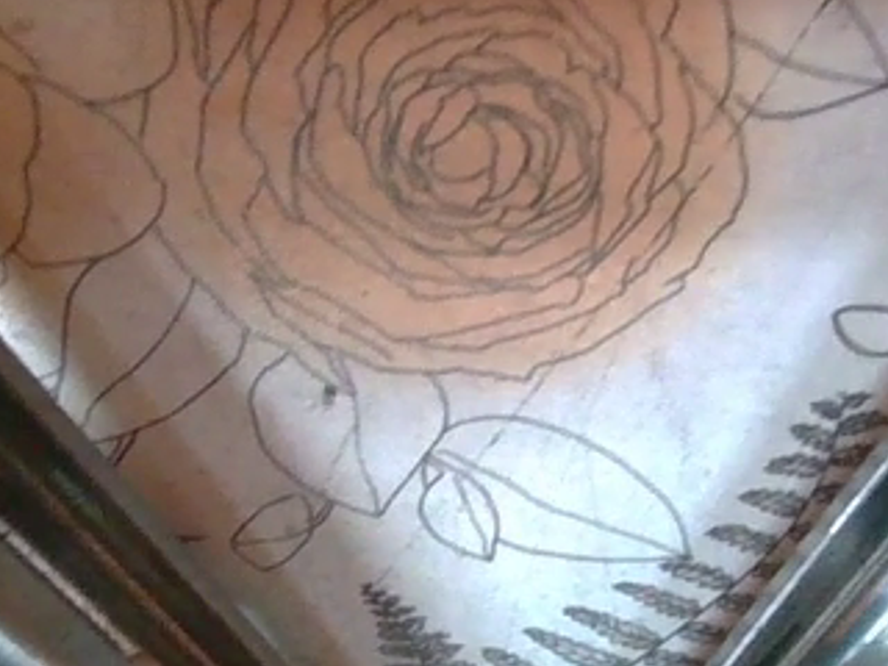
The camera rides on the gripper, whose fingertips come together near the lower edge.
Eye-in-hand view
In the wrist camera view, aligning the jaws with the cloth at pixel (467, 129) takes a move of 6 millimetres left and 49 millimetres up.
